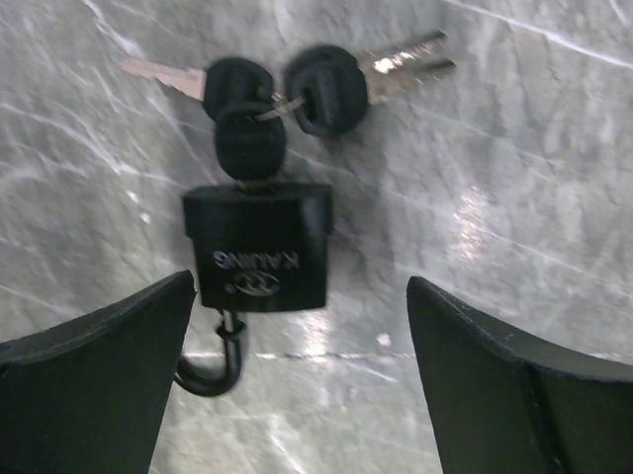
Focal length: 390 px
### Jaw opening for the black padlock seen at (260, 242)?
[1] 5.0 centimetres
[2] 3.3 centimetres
1

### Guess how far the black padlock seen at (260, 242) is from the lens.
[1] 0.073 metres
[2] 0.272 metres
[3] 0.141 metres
3

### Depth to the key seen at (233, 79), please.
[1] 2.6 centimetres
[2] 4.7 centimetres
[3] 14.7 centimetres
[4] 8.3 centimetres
3

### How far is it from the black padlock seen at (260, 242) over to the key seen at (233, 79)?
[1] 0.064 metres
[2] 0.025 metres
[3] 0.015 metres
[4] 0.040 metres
1

